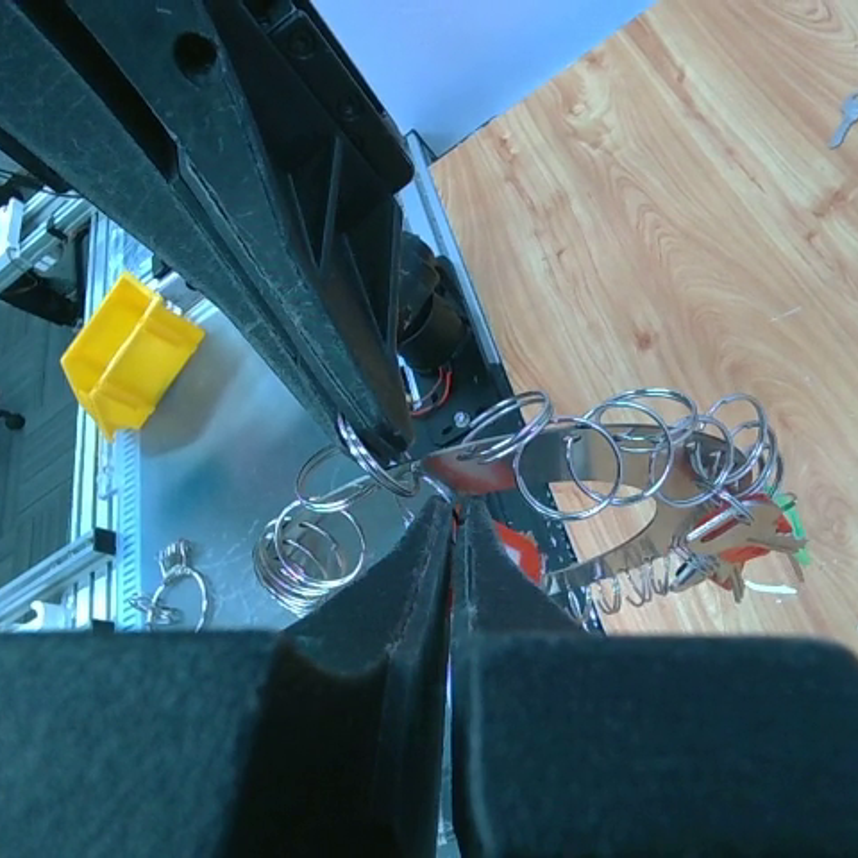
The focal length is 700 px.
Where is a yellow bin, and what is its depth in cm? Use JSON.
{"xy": [136, 344], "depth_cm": 79.4}
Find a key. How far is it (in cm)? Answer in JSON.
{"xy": [855, 108], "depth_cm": 53.2}
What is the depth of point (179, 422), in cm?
81.8
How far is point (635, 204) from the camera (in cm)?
60.6
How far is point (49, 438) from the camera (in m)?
2.701
